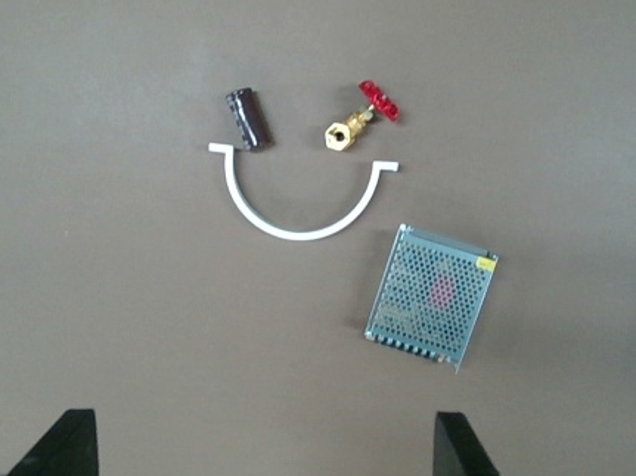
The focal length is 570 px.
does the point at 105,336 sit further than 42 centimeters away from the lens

yep

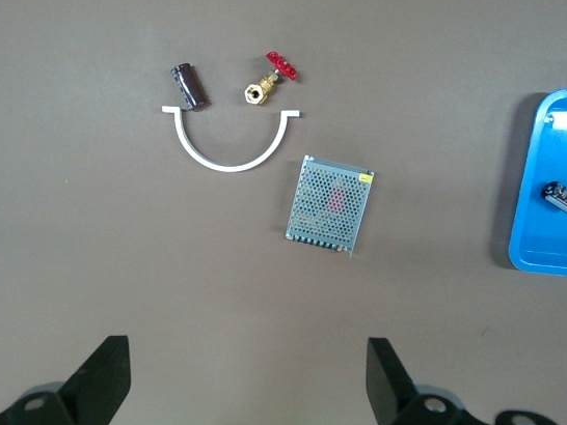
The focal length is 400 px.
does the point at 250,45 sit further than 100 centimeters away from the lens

nope

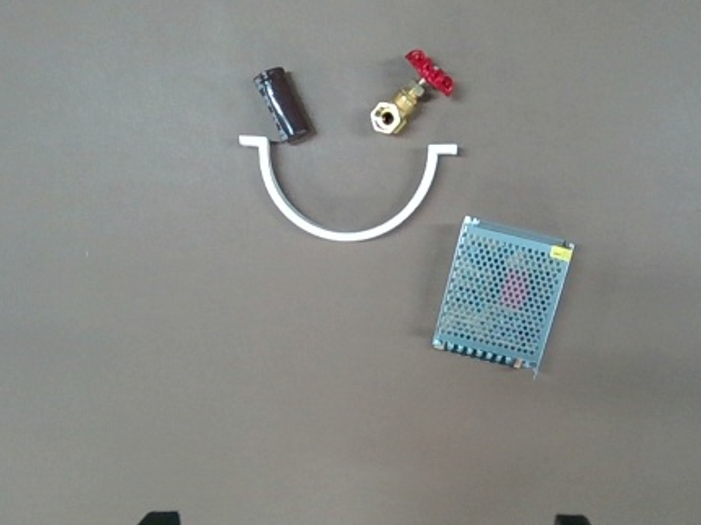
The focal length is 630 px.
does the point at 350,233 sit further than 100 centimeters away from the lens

nope

